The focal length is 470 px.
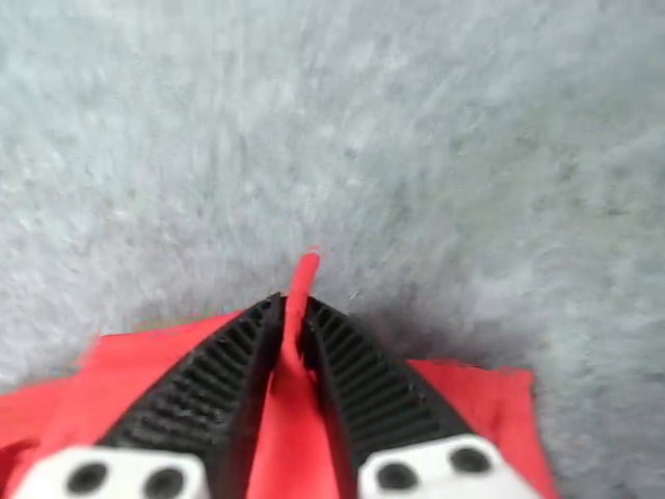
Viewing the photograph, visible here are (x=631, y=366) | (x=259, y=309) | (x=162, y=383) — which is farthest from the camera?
(x=631, y=366)

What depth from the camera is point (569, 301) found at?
158 mm

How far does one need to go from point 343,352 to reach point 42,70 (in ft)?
0.52

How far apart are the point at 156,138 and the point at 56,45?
0.05 meters

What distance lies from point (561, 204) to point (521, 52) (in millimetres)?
49

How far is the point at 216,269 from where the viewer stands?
180 mm

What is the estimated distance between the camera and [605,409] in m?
0.16

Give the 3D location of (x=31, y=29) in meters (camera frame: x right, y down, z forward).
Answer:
(-0.109, -0.079, 0.174)

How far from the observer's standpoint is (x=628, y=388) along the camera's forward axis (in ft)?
0.52

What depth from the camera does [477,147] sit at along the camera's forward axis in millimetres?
154

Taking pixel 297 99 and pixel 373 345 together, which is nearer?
pixel 373 345

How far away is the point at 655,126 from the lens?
143 mm

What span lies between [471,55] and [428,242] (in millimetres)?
61

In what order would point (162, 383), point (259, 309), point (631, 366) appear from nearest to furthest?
1. point (162, 383)
2. point (259, 309)
3. point (631, 366)

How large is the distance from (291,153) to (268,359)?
0.08m

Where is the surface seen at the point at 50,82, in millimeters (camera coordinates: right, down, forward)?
(-103, -61, 177)

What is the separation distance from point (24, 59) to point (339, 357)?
6.49 inches

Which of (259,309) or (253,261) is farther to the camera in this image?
(253,261)

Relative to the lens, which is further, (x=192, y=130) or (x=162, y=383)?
(x=192, y=130)

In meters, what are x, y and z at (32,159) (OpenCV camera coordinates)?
(-0.115, -0.033, 0.185)

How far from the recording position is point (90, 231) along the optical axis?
187 millimetres

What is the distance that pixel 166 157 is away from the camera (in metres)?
0.17

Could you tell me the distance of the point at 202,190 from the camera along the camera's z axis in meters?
0.17
